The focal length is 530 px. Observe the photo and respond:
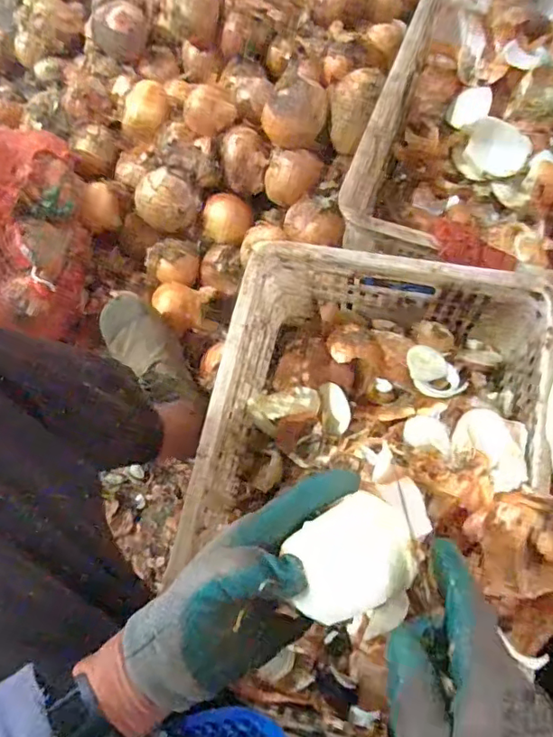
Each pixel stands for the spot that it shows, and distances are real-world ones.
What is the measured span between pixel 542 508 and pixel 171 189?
0.676 m

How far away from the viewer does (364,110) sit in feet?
2.505

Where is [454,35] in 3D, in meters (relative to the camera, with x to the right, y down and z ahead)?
(0.263, -0.490, 0.787)

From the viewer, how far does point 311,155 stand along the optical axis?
82.1cm

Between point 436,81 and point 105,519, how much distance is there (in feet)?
2.776

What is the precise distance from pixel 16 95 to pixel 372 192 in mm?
783

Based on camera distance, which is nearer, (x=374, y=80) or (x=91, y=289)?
(x=374, y=80)

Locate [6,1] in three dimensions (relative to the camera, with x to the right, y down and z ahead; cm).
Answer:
(-61.1, -83.2, 121.0)

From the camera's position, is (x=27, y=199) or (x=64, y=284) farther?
(x=64, y=284)

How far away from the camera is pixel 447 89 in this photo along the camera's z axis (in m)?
0.794

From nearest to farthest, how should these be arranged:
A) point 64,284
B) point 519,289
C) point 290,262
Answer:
1. point 519,289
2. point 290,262
3. point 64,284

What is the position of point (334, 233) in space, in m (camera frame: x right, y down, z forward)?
(0.088, -0.203, 0.803)

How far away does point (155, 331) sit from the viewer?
0.775m

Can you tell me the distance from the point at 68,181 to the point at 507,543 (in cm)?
75.7

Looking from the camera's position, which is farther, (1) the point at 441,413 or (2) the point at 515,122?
(2) the point at 515,122

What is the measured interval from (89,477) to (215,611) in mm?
593

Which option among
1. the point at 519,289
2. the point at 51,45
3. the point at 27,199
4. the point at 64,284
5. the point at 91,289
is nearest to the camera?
the point at 519,289

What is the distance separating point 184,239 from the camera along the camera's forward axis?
89.3cm

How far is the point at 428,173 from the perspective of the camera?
80.0 centimetres

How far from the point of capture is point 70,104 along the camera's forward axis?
36.26 inches

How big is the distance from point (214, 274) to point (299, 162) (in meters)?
0.220

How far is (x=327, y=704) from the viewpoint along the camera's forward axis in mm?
579

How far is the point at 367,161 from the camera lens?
0.693m
